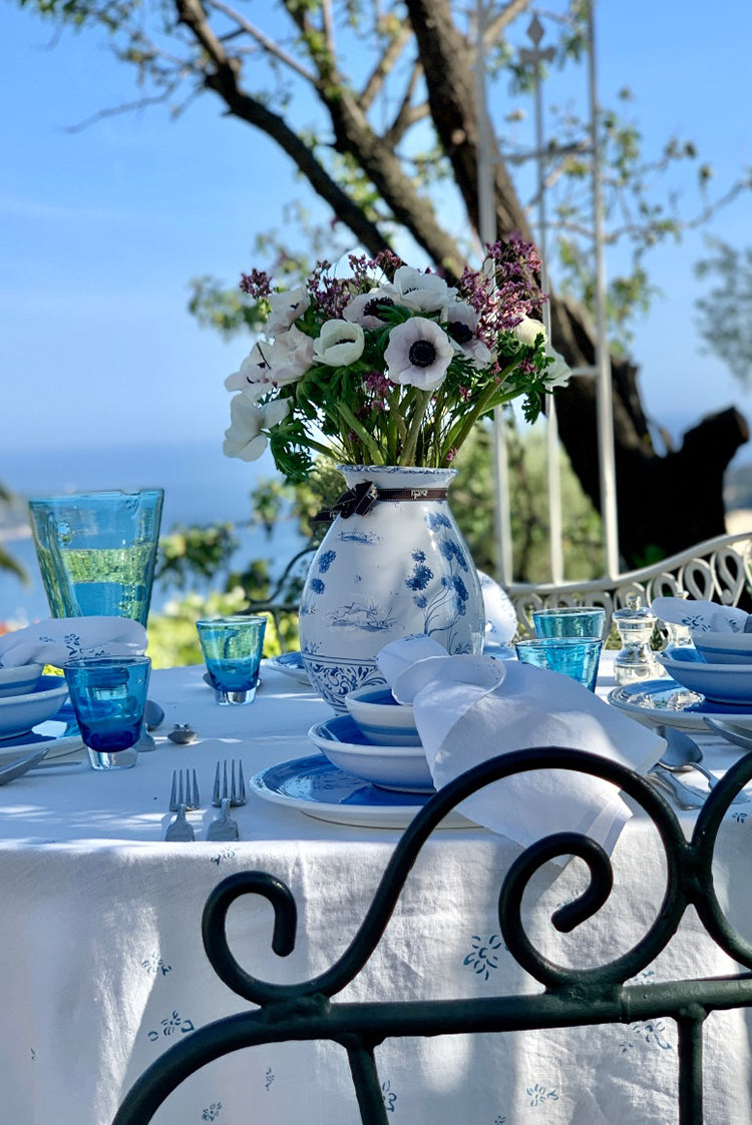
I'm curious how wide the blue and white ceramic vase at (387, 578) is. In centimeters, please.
Somewhere near 20.3 centimeters.
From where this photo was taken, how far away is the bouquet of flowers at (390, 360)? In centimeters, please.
It's about 189.5 centimeters away.
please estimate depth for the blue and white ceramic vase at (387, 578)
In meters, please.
Estimated at 1.959 meters.
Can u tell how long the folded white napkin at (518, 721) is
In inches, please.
Best guess, 10.3 inches.
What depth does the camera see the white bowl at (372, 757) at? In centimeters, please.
Somewhere near 162.1 centimeters.
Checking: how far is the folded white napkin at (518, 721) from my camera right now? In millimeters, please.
I'd say 1551 millimeters.
